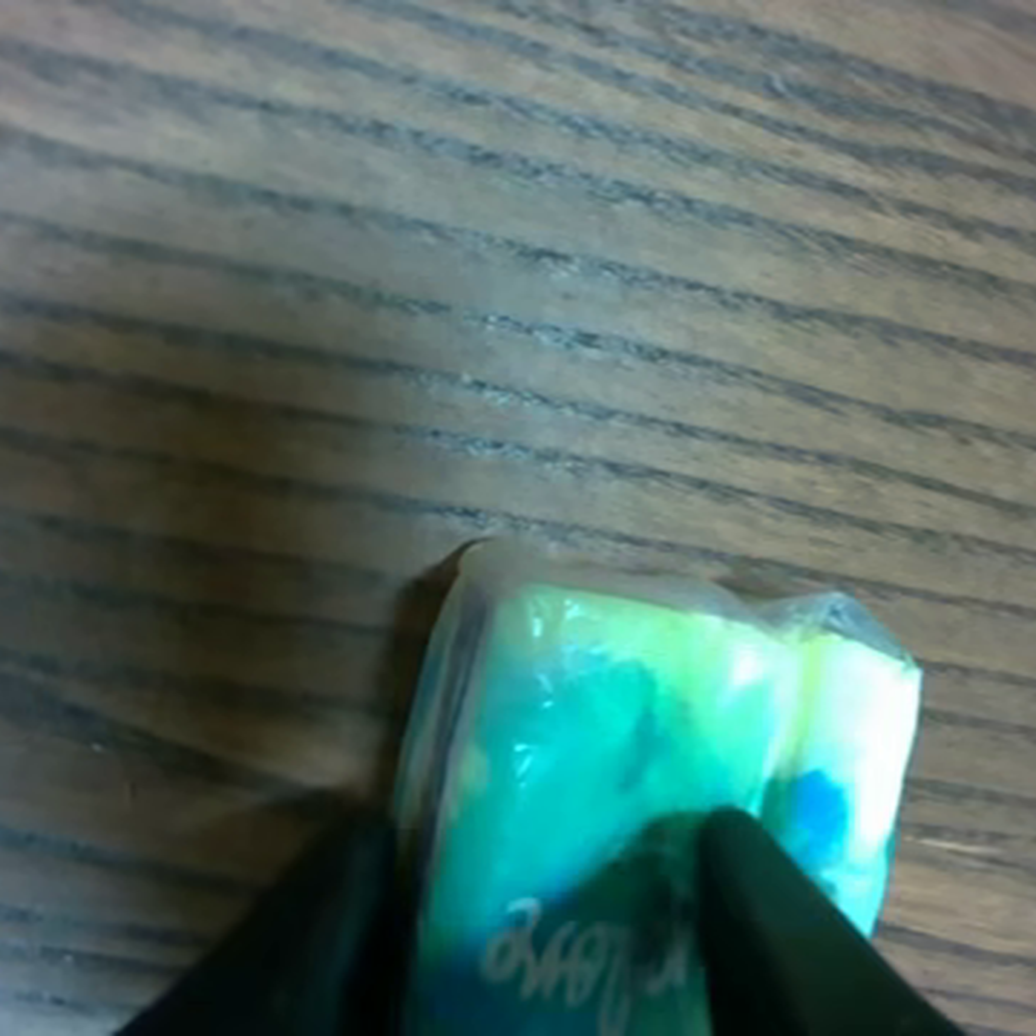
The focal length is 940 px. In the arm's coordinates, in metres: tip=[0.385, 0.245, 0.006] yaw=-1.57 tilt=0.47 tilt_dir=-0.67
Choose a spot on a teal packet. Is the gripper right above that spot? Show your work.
Teal packet: pixel (640, 700)
Where the gripper would land: (568, 856)
Gap right in the image ≈ 0.002 m
Gap up in the image ≈ 0.020 m
Image right, in the arm's axes = (cos(yaw), sin(yaw)) = (cos(-1.57), sin(-1.57)) = (0.001, -1.000)
Image up, in the arm's axes = (-sin(yaw), cos(yaw)) = (1.000, 0.001)
Move = gap right × image right + gap up × image up = 0.002 × (0.001, -1.000) + 0.020 × (1.000, 0.001) = (0.020, -0.002) m
Target = tip + move = (0.385, 0.245) + (0.020, -0.002) = (0.405, 0.243) m
Distance to move = √(0.020² + (-0.002)²) = 0.02010 m
Lined up (within 0.02 m)? 0.02010 ≥ 0.02, so no
